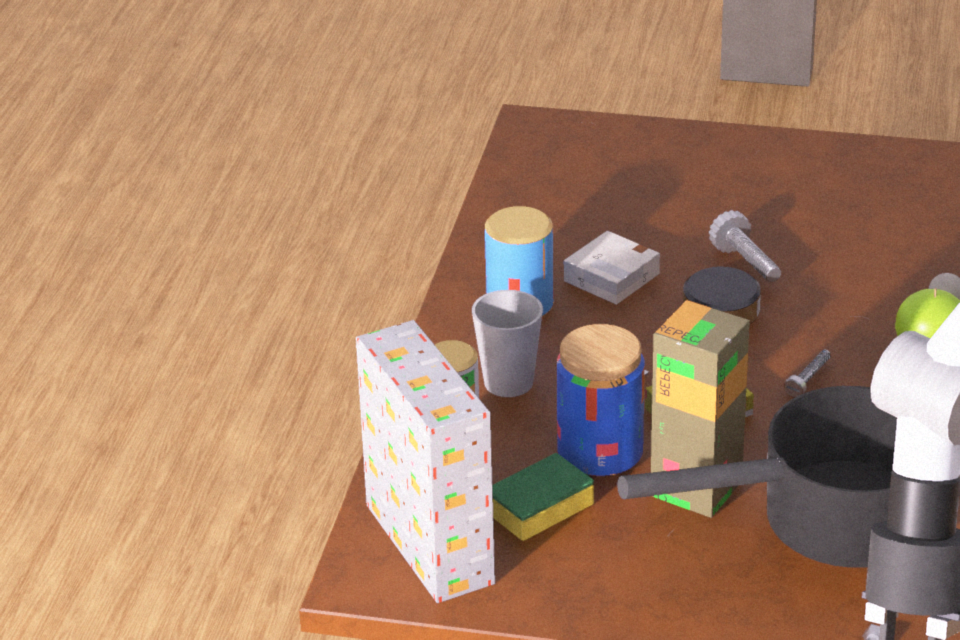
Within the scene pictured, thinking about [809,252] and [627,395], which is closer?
[627,395]

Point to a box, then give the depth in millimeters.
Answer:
(427, 460), 2275 millimeters

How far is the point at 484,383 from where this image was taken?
265.4 cm

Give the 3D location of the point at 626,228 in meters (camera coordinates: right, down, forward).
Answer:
(0.171, -0.107, 2.899)

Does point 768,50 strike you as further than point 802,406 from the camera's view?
Yes

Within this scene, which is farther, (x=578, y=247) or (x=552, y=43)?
(x=552, y=43)

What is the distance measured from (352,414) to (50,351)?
0.521 meters

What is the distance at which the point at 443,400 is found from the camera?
2.282 metres

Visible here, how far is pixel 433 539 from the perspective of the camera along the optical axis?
2322mm

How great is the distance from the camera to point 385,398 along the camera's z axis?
2339 mm

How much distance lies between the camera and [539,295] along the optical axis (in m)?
2.730

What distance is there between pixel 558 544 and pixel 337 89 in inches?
90.76

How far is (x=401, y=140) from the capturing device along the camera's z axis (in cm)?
445.9

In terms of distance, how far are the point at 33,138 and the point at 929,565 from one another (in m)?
2.824

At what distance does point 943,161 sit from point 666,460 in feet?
2.447

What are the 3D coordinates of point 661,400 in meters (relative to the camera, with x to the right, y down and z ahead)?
(0.177, 0.078, 2.415)

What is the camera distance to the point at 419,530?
2.353 metres

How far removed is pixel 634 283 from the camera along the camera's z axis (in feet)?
9.131
